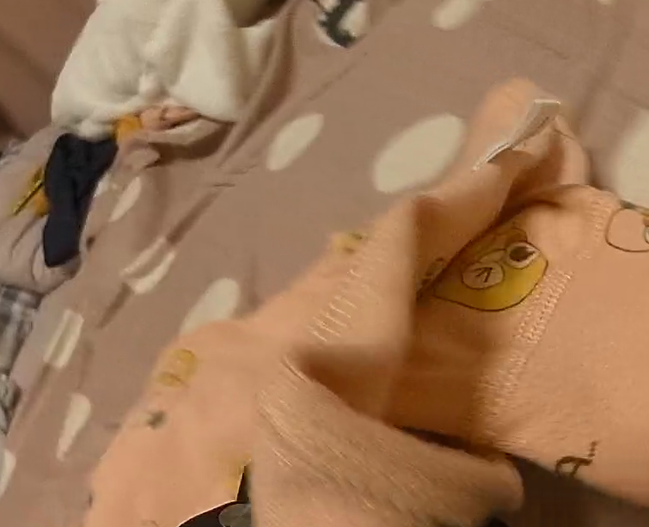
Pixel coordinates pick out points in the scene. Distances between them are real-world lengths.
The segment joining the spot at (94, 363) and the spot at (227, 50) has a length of 35.6 cm.
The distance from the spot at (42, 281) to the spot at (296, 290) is 77.2 cm.
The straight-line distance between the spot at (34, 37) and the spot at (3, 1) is 15.8 cm.
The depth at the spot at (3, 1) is 120.4 cm.
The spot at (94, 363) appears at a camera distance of 48.2 cm.
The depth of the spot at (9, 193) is 90.3 cm.
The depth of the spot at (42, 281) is 85.9 cm.
